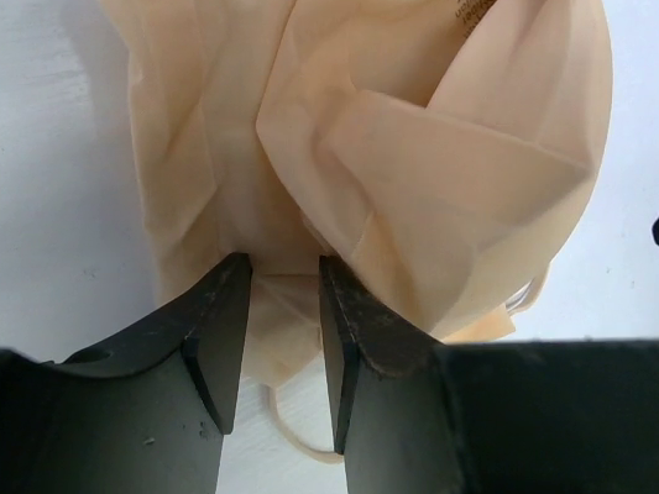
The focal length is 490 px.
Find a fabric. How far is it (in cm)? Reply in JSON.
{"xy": [397, 119], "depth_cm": 10.7}
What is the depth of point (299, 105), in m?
0.110
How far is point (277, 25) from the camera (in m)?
0.109
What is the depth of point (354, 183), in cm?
11.0
